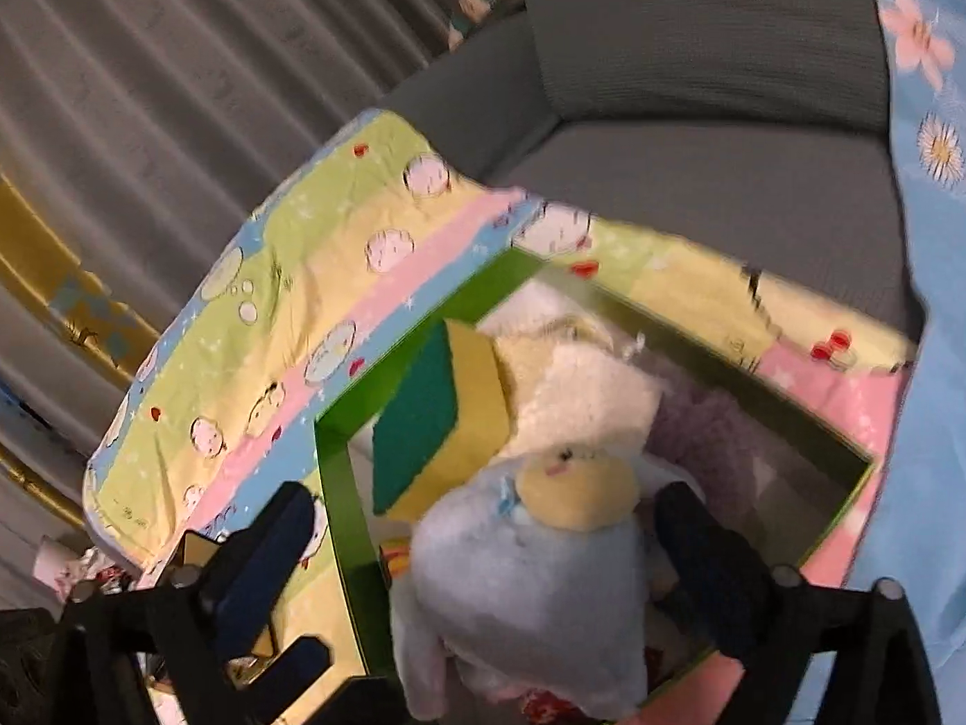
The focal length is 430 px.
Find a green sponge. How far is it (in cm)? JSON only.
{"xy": [446, 418], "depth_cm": 16.9}
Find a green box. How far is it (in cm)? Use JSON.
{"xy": [357, 550], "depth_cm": 21.3}
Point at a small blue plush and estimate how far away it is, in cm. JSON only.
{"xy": [523, 585], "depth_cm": 8.7}
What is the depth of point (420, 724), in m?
0.134
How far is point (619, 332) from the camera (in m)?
0.243
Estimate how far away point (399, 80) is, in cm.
97.7
